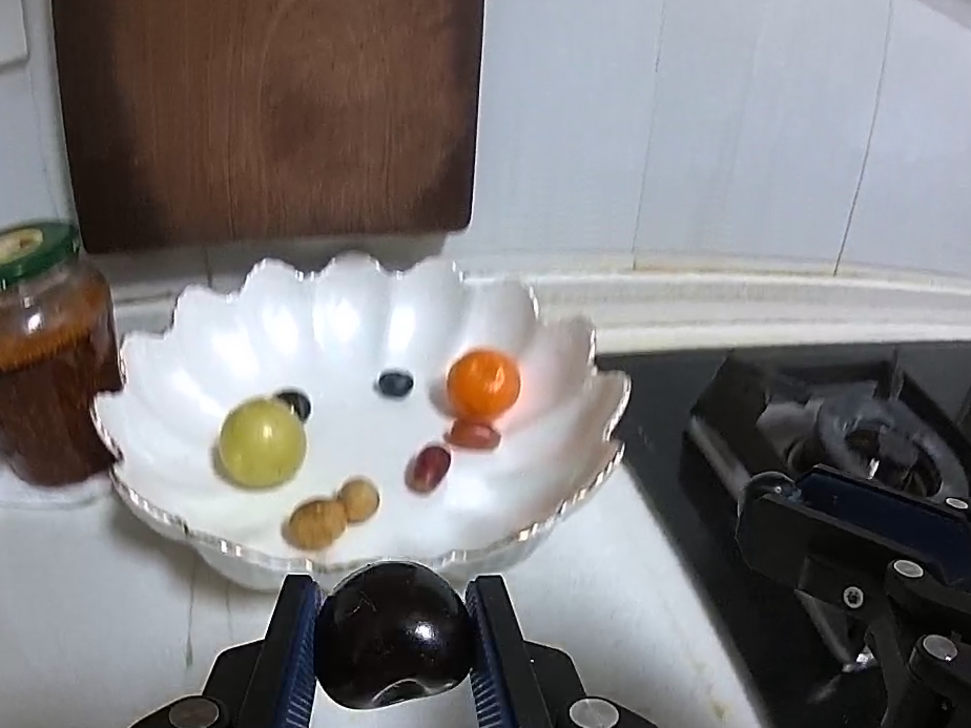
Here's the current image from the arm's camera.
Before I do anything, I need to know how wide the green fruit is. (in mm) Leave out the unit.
46
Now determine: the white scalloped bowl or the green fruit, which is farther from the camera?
white scalloped bowl
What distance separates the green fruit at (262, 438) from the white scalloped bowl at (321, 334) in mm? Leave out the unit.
135
